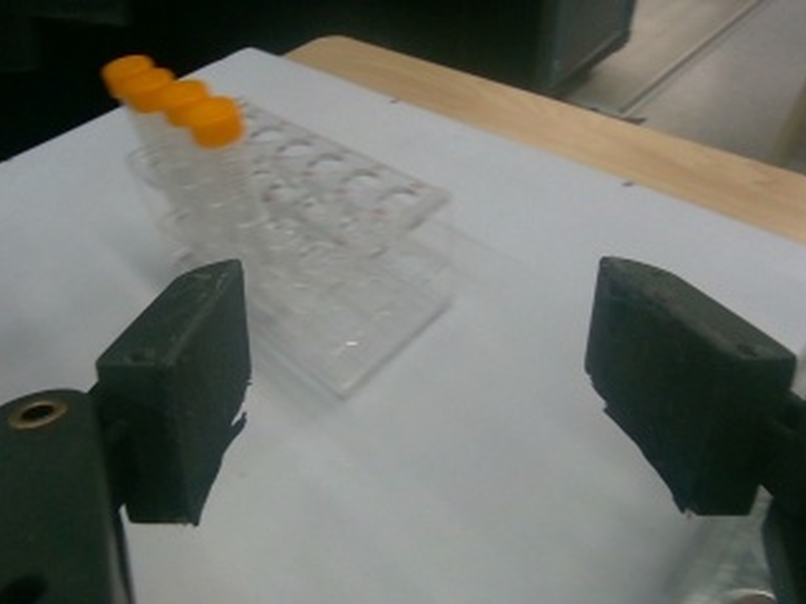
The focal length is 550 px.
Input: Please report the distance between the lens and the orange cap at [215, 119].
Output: The orange cap at [215, 119] sits about 20.4 centimeters away.
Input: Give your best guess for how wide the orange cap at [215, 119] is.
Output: Looks like 1.9 centimeters.
